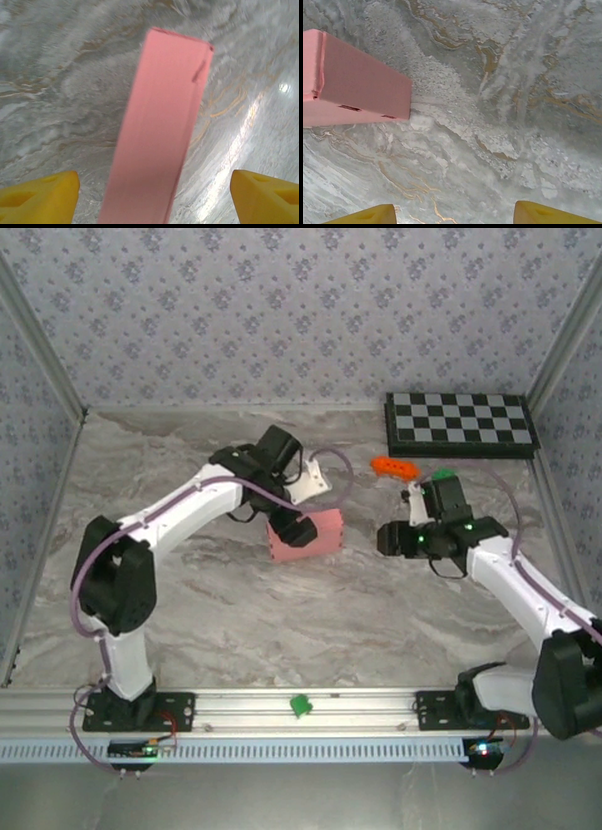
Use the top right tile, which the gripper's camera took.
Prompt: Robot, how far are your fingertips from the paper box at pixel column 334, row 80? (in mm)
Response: ~108 millimeters

